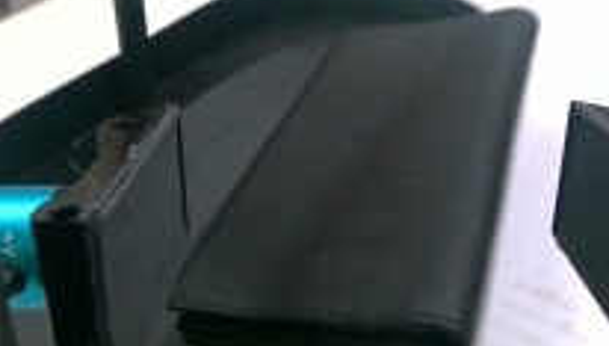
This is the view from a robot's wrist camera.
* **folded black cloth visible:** Yes
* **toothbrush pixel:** Not in the image
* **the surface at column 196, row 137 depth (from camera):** 28.3 centimeters
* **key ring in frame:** No
